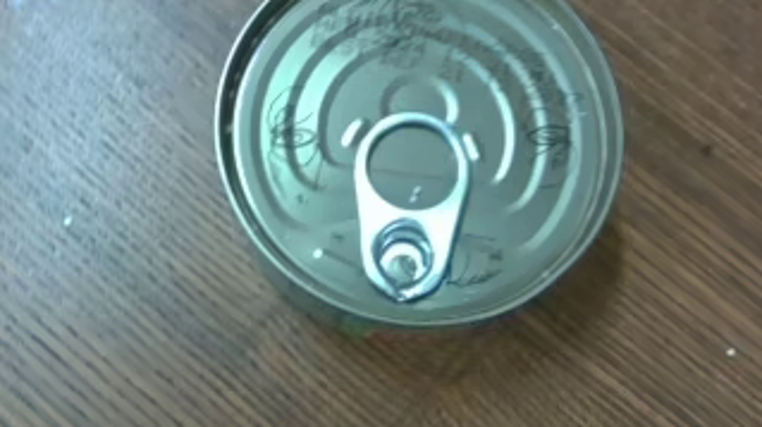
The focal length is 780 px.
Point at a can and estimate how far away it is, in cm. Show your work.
Location: (419, 132)
Edges: (216, 134), (622, 134)
Apparent size = 622 − 216 = 406 px
True size ≈ 7.6 cm
Depth = focal length × true size ÷ apparent size = 780 × 7.6 ÷ 406 = 14.6 cm
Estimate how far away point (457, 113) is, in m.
0.146
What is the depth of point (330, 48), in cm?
14.7
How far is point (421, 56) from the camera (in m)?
0.148
